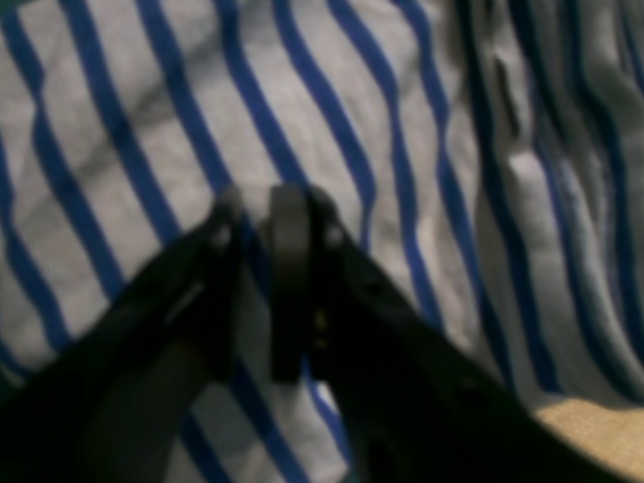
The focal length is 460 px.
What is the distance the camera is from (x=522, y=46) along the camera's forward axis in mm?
141

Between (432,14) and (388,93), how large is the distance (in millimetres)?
28

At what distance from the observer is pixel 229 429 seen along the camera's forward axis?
0.410ft

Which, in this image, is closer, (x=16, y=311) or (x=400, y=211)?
(x=16, y=311)

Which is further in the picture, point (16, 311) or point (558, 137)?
point (558, 137)

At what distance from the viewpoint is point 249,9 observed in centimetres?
12.9

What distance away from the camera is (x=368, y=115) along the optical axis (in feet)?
0.442

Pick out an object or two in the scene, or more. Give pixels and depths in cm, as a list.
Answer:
- T-shirt (313,119): 13.1 cm

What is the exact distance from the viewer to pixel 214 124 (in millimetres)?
126

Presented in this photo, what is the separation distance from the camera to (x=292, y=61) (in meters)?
0.133

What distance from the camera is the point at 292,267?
0.094m

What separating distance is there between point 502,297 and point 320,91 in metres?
0.083

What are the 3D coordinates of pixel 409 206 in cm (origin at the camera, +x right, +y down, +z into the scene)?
(2.5, -1.0, 14.1)

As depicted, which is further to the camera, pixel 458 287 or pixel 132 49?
pixel 458 287

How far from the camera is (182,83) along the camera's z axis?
12.3cm

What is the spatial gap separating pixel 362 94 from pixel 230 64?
38 millimetres

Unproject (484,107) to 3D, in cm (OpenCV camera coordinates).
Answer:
(4.8, -4.0, 14.4)

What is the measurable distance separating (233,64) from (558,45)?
93mm
